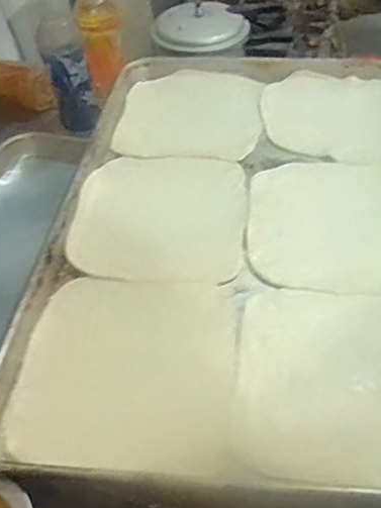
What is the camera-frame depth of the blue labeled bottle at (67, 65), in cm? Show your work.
Edges: (49, 15), (87, 133)
Physical size across the view: about 19.7 cm
Size in the image = sqrt((87 - 49)^2 + (133 - 15)^2) = 124 px
Focal length: about 580 px
Distance = focal length * physical size / size in the image = 580 * 19.7 / 124 = 92.1 cm
